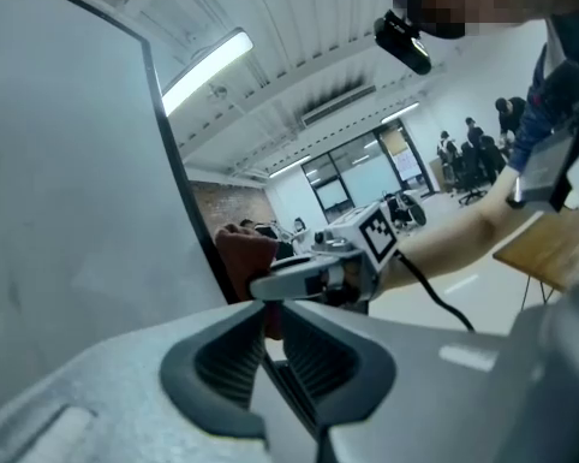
Camera distance of point (381,229)? Measure in cm. Return JSON.
=> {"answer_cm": 23.2}
From where this photo was taken, how far away is point (411,229)? Measure in cm. Return JSON.
=> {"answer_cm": 266.4}
point (324,360) further than 20 cm from cam
Return JSON.
=> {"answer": false}
Hey, which is nearer the camera, point (294,360) or point (340,253)? Return JSON.
=> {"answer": "point (294,360)"}
distance from camera to point (350,243)? Measure in cm. Return JSON.
=> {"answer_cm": 22.4}
Could you check if point (346,336) is closer to the camera than 4 cm? Return JSON.
=> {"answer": false}
